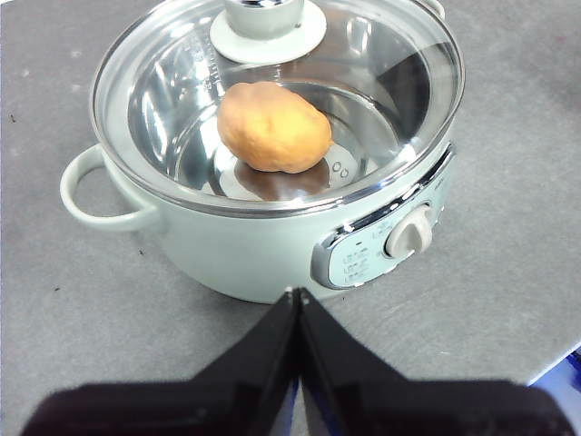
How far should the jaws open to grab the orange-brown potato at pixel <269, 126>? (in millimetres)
The orange-brown potato at pixel <269, 126>: about 90 millimetres.
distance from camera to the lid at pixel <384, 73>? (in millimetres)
Its depth is about 317 millimetres.
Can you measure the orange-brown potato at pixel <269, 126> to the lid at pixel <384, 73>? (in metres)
Just about 0.098 metres.
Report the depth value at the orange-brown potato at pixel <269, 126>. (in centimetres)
Estimated at 30.7 centimetres.
